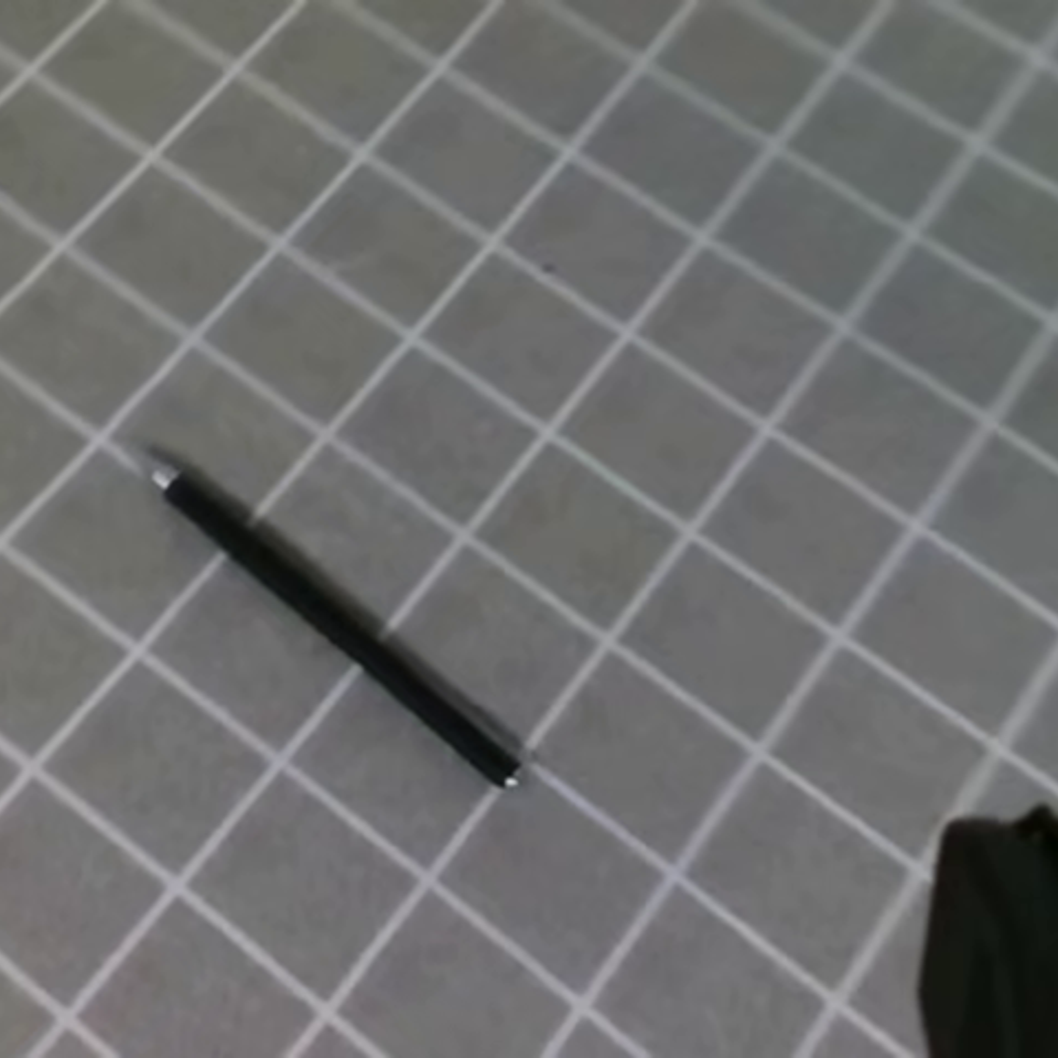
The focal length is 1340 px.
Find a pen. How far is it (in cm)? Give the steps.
Pixel: (336, 624)
Edge pixels: (139, 446), (523, 776)
Size in pixels = sqrt((523 - 139)^2 + (776 - 446)^2) = 506 px
Real size: about 14.2 cm
Depth = focal length * real size / size in pixels = 1340 * 14.2 / 506 = 37.6 cm
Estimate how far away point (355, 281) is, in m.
0.403
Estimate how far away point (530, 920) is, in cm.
35.4
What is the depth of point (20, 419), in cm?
37.9
